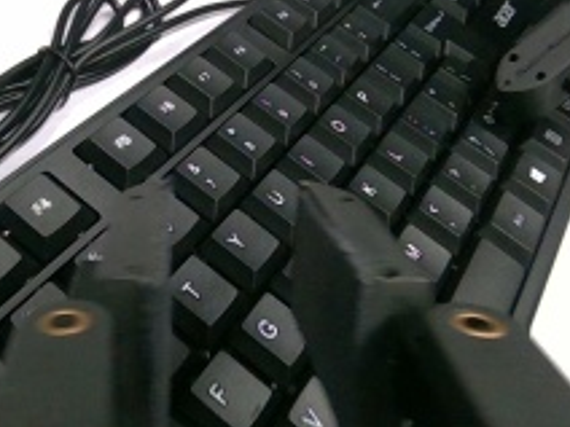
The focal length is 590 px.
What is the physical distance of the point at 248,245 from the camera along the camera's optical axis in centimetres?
14.7

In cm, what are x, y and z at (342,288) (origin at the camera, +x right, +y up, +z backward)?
(0.7, -1.0, -8.3)

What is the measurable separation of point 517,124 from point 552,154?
1.5cm

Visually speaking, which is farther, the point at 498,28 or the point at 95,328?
the point at 498,28

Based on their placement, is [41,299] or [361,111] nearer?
[41,299]

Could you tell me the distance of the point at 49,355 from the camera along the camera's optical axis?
6.3 centimetres

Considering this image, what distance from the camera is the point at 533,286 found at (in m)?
0.182

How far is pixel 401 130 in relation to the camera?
0.637 ft

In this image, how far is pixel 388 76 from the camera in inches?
8.15

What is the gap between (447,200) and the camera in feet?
0.599

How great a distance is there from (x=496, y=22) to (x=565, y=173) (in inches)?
3.09

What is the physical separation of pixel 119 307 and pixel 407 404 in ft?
0.125

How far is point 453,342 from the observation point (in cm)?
6.9

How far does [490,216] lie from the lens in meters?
0.187

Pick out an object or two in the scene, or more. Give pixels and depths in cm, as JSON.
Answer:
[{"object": "black keyboard", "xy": [364, 100], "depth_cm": 19.5}]

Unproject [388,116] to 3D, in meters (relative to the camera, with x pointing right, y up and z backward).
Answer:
(0.032, 0.032, -0.198)

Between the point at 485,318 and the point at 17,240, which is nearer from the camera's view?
the point at 485,318

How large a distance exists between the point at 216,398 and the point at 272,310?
0.026m
